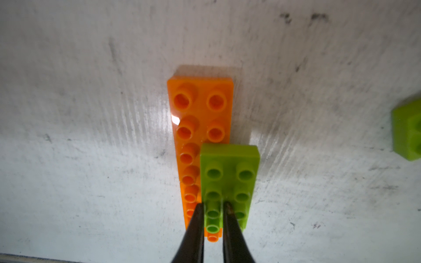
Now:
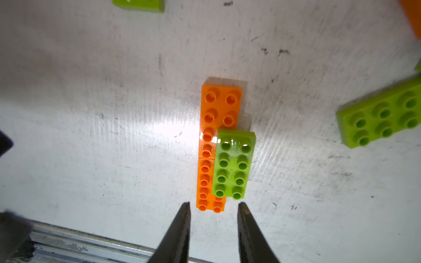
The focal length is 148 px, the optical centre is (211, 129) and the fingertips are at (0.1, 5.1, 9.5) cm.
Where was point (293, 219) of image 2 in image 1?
[315, 237]
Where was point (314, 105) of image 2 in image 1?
[359, 102]
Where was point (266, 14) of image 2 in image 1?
out of view
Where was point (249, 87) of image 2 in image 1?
[260, 81]
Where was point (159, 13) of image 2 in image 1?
out of view
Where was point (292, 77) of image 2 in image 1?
[329, 60]
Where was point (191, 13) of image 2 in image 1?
out of view
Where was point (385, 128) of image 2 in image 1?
out of view
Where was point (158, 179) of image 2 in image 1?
[143, 207]
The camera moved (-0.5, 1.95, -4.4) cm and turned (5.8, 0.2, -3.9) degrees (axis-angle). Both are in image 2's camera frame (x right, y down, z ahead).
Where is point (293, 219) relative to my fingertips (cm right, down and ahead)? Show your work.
Match in image 1: (315, 237)
Lens distortion: small
With the camera's turn undone = (315, 237) rotated by (-5.8, -0.2, 3.9) degrees = (315, 269)
Shift in y = 269 − 219 = 50 px
Pixels from centre = 269 − 129 = 140 px
Depth = (focal length × move down − pixels from centre × move ahead) / shift = (148 × 1.95 − 140 × (-4.4)) / 50 = (288.6 − (-616)) / 50 = 904.6 / 50 = 18.1 cm
Right of the camera ≈ 10.1 cm
Down from the camera ≈ 10.3 cm
From the fingertips = (right, down, depth) − fingertips = (10.1, 10.3, 18.1) − (0.1, 5.1, 9.5) = (10.0, 5.2, 8.6) cm
If I closed now, would that point be between the fingertips? no
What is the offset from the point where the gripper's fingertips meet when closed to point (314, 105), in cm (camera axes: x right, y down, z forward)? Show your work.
Match in image 1: (359, 102)
Lens distortion: small
With the camera's turn undone = (359, 102) rotated by (-5.8, -0.2, 3.9) degrees = (358, 127)
Shift in x = 358 − 314 = 44 px
Pixels from centre = 358 − 211 = 147 px
Depth = (focal length × move right − pixels from centre × move ahead) / shift = (148 × (-0.5) − 147 × (-4.4)) / 44 = (-74 − (-646.8)) / 44 = 572.8 / 44 = 13.0 cm
Right of the camera = (x − centre x) × depth / focal length = (314 − 211) × 13.0 / 148 = 9.0 cm
Down from the camera = (y − centre y) × depth / focal length = (105 − 129) × 13.0 / 148 = -2.1 cm
From the fingertips = (right, down, depth) − fingertips = (9.0, -2.1, 13.0) − (0.1, 5.1, 9.5) = (8.9, -7.2, 3.5) cm
If I closed now, would that point be between the fingertips? no
